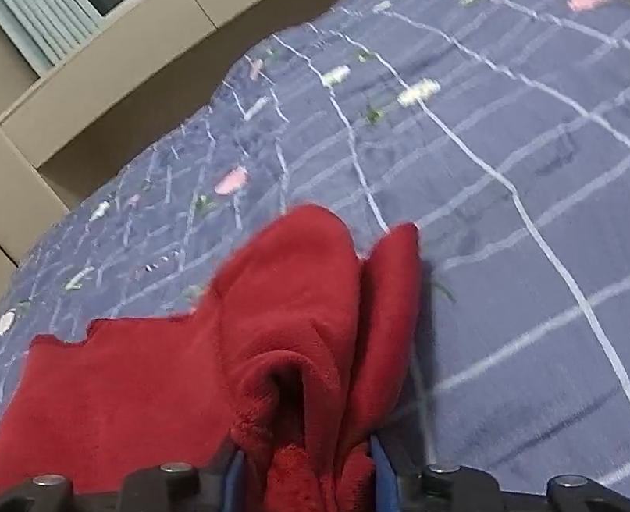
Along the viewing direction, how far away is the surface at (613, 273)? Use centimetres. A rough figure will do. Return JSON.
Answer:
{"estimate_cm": 20}
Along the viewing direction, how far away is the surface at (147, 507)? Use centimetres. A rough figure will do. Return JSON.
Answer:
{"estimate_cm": 8}
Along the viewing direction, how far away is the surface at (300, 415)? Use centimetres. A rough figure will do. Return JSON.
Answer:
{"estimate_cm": 16}
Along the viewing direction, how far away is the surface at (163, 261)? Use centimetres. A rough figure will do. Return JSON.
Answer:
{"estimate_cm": 56}
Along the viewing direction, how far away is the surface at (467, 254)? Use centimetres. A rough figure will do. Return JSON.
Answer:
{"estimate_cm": 26}
